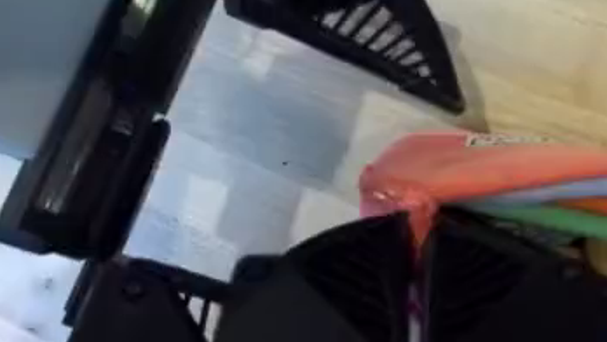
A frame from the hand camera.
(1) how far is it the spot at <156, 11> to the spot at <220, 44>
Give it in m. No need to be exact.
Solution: Just about 0.17 metres.
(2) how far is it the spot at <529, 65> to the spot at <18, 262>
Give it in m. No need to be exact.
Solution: Just about 0.30 metres.
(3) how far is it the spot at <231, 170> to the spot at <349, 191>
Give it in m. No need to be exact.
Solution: Just about 0.07 metres.
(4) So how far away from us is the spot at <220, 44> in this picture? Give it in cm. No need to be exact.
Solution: About 37 centimetres from the camera.
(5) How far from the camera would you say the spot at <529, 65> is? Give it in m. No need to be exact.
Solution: It's about 0.31 metres away.
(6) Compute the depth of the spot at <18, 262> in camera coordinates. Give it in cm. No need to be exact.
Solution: It's roughly 39 centimetres from the lens.
